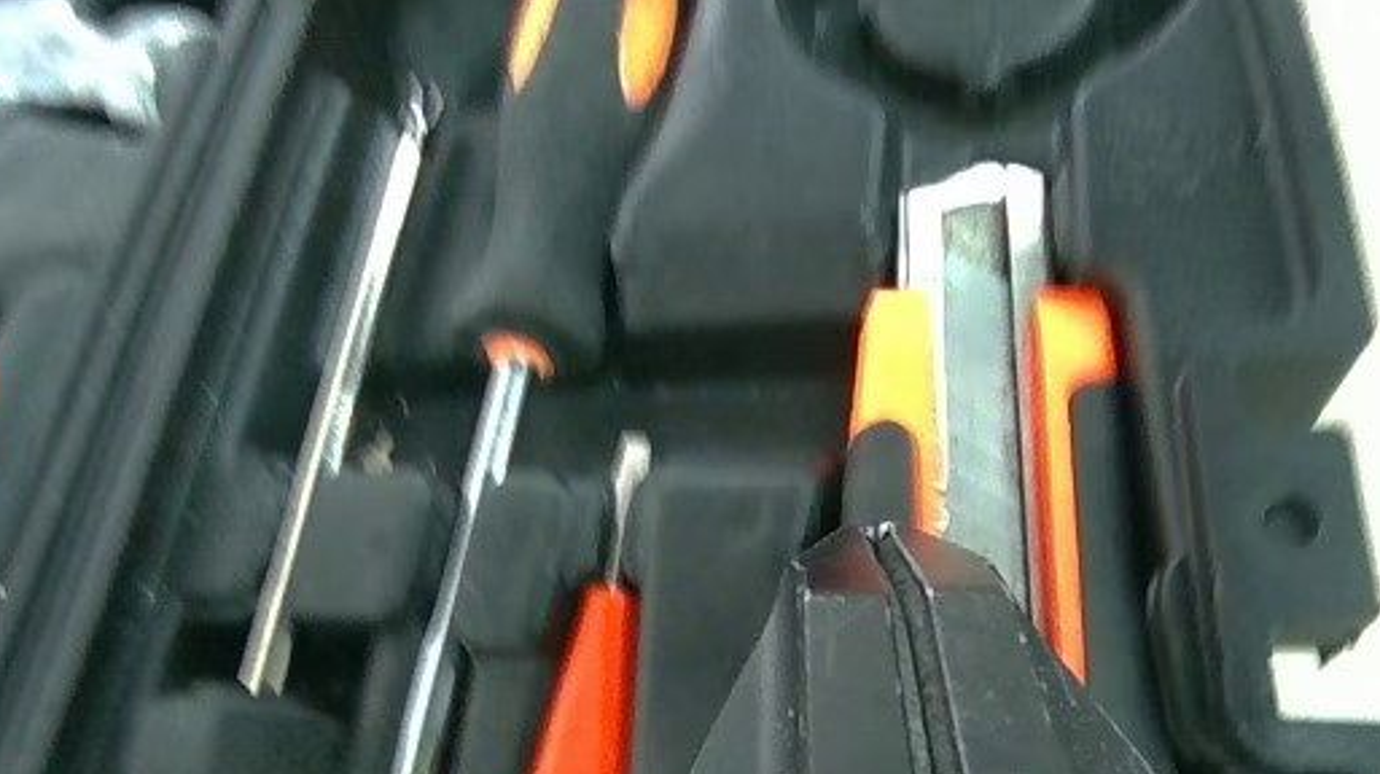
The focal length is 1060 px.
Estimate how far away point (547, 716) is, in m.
0.12
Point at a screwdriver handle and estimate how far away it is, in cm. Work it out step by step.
Location: (598, 9)
Edges: (501, 104), (640, 136)
Size in pixels = sqrt((640 - 501)**2 + (136 - 104)**2) = 143 px
Real size ~ 2.1 cm
Distance = focal length * real size / size in pixels = 1060 * 2.1 / 143 = 15.6 cm
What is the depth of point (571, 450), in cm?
13.8
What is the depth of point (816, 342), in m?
0.13
